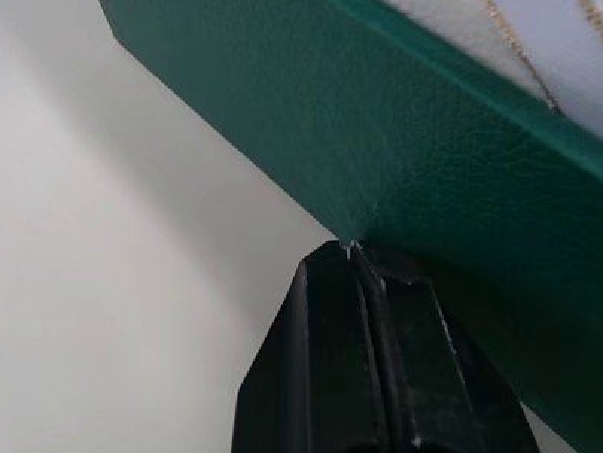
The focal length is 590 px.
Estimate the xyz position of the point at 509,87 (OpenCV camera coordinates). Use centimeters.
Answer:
(2.1, -1.4, 6.0)

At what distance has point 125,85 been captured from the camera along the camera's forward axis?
5.36 inches

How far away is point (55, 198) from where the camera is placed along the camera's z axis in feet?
0.40

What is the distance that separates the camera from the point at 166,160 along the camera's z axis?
4.93 inches

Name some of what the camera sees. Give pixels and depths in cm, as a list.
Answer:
- white ribbon [536,9]: 5.5 cm

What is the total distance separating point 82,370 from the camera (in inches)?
4.11

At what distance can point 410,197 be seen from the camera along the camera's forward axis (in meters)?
0.08

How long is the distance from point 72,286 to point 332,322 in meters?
0.06

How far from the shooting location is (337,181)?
0.305 feet

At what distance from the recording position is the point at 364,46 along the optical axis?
0.07 m

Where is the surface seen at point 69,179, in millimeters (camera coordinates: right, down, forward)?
(-49, -10, 125)

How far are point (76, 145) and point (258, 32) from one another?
0.06 metres

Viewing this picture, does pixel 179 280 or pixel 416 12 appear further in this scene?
pixel 179 280

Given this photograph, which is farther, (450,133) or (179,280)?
(179,280)

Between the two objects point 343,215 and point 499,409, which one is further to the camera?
point 343,215

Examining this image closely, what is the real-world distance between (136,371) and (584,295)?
73 millimetres

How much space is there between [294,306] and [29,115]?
0.305 ft

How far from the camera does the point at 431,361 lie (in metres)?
0.06
